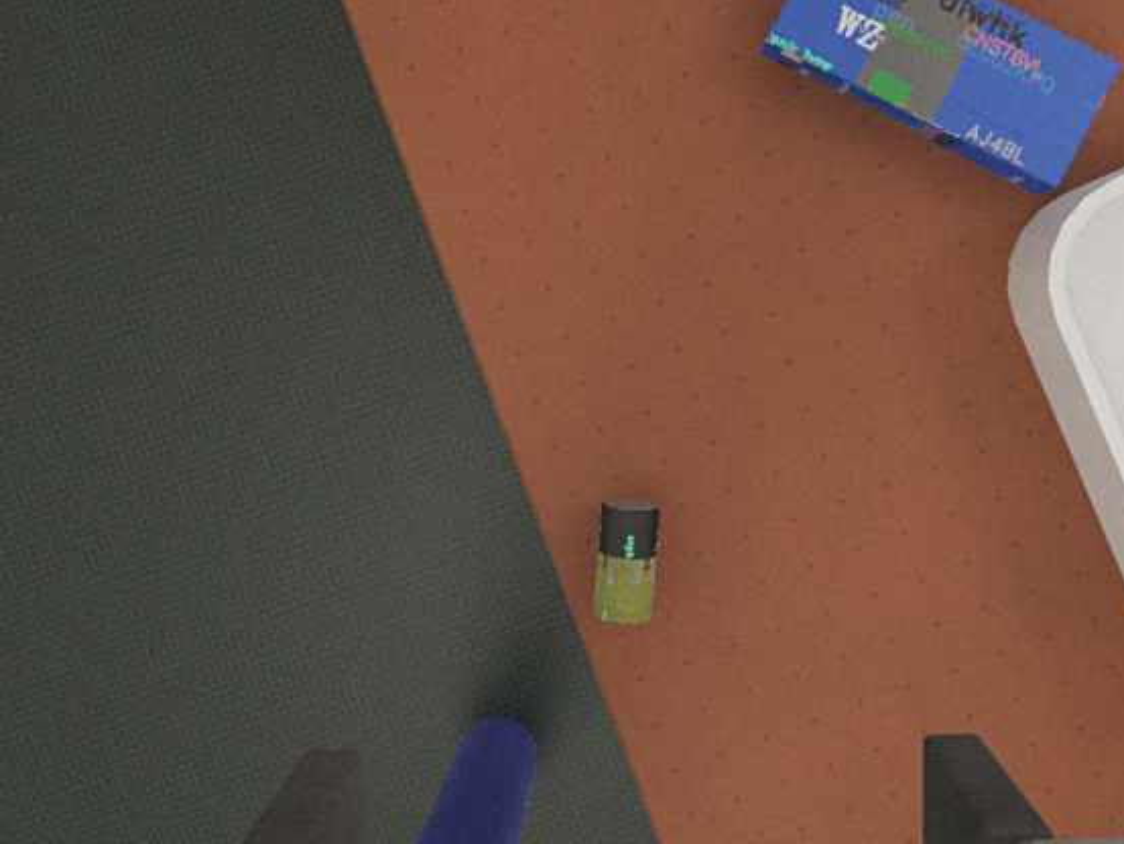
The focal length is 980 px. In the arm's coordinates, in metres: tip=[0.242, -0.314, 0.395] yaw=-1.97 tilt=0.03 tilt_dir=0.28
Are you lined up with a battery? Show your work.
Battery: at (627, 562)
Going straight down, the gripper lands at: (652, 464)
Gap right in the image: about -0.012 m
Gap up in the image: about -0.039 m
Image right, in the arm's axes = (cos(yaw), sin(yaw)) = (cos(-1.97), sin(-1.97)) = (-0.389, -0.921)
Image up, in the arm's axes = (-sin(yaw), cos(yaw)) = (0.921, -0.389)
Move = gap right * image right + gap up * image up = -0.012 * (-0.389, -0.921) + (-0.039) * (0.921, -0.389) = (-0.031, 0.026) m
Goal = tip + move = (0.242, -0.314) + (-0.031, 0.026) = (0.211, -0.288) m
Distance to move = sqrt((-0.031)^2 + 0.026^2) = 0.040 m
Lined up (within 0.02 m)? 0.040 >= 0.02, so no
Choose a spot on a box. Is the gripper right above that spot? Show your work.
Box: at (940, 57)
Going straight down, the gripper lands at: (652, 464)
Gap right in the image: about 0.126 m
Gap up in the image: about 0.176 m
Image right, in the arm's axes = (cos(yaw), sin(yaw)) = (cos(-1.97), sin(-1.97)) = (-0.389, -0.921)
Image up, in the arm's axes = (-sin(yaw), cos(yaw)) = (0.921, -0.389)
Move = gap right * image right + gap up * image up = 0.126 * (-0.389, -0.921) + 0.176 * (0.921, -0.389) = (0.113, -0.185) m
Goal = tip + move = (0.242, -0.314) + (0.113, -0.185) = (0.355, -0.499) m
Distance to move = sqrt(0.113^2 + (-0.185)^2) = 0.217 m
Lined up (within 0.02 m)? 0.217 >= 0.02, so no
